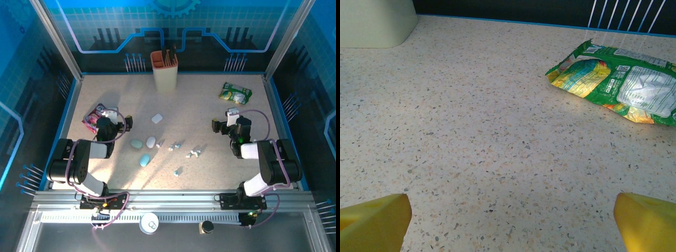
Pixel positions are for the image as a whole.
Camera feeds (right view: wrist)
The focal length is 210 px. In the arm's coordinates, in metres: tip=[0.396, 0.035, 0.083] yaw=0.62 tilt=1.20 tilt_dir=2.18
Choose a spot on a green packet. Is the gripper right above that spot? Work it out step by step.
Green packet: at (623, 84)
Going straight down, the gripper lands at: (509, 244)
Offset right in the image ~ 0.122 m
Offset up in the image ~ 0.143 m
Image right, in the arm's axes = (cos(yaw), sin(yaw)) = (cos(0.62), sin(0.62)) = (0.814, 0.581)
Image up, in the arm's axes = (-sin(yaw), cos(yaw)) = (-0.581, 0.814)
Move = offset right * image right + offset up * image up = 0.122 * (0.814, 0.581) + 0.143 * (-0.581, 0.814) = (0.016, 0.187) m
Goal = tip + move = (0.396, 0.035) + (0.016, 0.187) = (0.412, 0.222) m
Length of the move = sqrt(0.016**2 + 0.187**2) = 0.188 m
Lined up (within 0.02 m)? 0.188 >= 0.02, so no
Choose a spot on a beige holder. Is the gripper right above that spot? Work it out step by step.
Beige holder: at (371, 21)
Going straight down, the gripper lands at: (509, 244)
Offset right in the image ~ -0.200 m
Offset up in the image ~ 0.278 m
Image right, in the arm's axes = (cos(yaw), sin(yaw)) = (cos(0.62), sin(0.62)) = (0.814, 0.581)
Image up, in the arm's axes = (-sin(yaw), cos(yaw)) = (-0.581, 0.814)
Move = offset right * image right + offset up * image up = -0.200 * (0.814, 0.581) + 0.278 * (-0.581, 0.814) = (-0.324, 0.110) m
Goal = tip + move = (0.396, 0.035) + (-0.324, 0.110) = (0.072, 0.145) m
Length of the move = sqrt((-0.324)**2 + 0.110**2) = 0.342 m
Lined up (within 0.02 m)? 0.342 >= 0.02, so no
